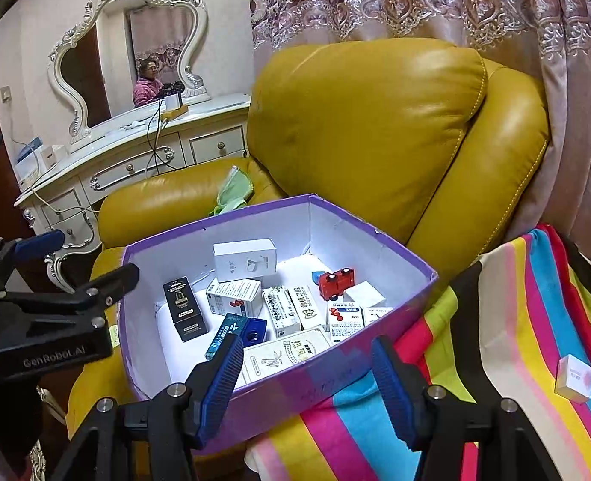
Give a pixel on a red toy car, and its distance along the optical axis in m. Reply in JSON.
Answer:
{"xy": [336, 283], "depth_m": 0.360}

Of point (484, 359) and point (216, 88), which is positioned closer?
point (484, 359)

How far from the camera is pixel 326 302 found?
358mm

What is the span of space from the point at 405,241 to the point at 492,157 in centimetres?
17.2

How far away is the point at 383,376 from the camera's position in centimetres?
8.9

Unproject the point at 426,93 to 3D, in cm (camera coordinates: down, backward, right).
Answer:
(-18.7, -25.9, 15.6)

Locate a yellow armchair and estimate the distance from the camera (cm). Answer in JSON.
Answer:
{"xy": [378, 132], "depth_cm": 30.5}

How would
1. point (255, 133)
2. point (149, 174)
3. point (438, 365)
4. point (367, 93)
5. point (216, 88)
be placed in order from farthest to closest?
point (216, 88) → point (149, 174) → point (255, 133) → point (367, 93) → point (438, 365)

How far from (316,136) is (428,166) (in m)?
0.18

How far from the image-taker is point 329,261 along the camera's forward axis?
421mm

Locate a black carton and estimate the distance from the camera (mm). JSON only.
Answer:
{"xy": [184, 310], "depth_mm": 295}

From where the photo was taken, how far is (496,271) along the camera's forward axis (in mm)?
243

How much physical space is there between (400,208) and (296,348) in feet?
0.69

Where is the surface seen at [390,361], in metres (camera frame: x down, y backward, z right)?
(0.045, -0.088, 0.036)

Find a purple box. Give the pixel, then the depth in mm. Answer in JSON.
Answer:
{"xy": [355, 370], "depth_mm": 228}

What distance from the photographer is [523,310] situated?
27.9cm

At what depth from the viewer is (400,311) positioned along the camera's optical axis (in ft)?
0.69

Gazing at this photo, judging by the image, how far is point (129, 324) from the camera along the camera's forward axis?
0.20 m

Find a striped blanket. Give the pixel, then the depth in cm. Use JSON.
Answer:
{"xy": [519, 316], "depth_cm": 27.6}

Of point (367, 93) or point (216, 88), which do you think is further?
point (216, 88)

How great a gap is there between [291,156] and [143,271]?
1.061 feet

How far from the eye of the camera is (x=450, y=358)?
0.27 meters
